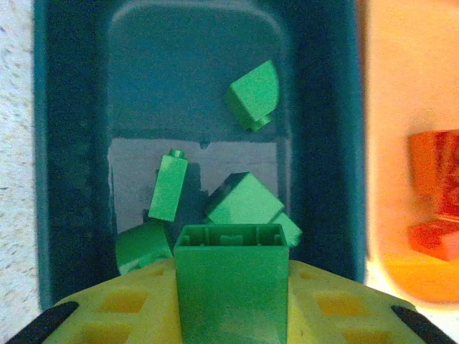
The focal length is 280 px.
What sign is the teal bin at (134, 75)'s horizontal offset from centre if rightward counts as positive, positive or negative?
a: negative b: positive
a
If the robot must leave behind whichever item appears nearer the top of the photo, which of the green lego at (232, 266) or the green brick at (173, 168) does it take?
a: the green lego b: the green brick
a
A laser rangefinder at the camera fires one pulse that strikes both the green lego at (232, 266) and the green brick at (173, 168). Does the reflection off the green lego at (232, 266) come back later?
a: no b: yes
a
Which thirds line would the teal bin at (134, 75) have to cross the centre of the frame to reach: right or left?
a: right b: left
a
